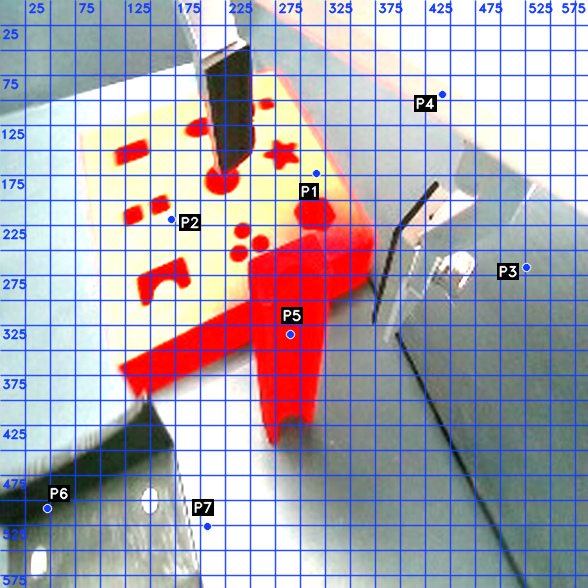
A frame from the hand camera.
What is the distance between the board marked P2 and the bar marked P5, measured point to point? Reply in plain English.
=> The real-world distance between the board marked P2 and the bar marked P5 is approximately 6.6 in.
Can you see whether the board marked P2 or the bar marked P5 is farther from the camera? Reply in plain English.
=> Comparing how far the board marked P2 and the bar marked P5 are from the camera, the farther is the board.
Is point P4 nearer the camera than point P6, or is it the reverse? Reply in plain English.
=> Between point P4 and point P6, the one more in the foreground is point P4.
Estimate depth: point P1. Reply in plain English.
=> Along the camera's viewing axis, point P1 is 14.0 in out.
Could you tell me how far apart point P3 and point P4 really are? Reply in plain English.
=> The estimated distance from point P4 to point P3 is 9.4 in.
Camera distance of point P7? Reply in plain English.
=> In this image, the depth of point P7 is roughly 10.3 in.
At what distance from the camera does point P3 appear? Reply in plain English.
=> As far as I can tell, point P3 is 10.2 in from the camera.
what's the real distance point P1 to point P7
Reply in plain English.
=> The estimated distance from point P7 to point P1 is 9.9 in.
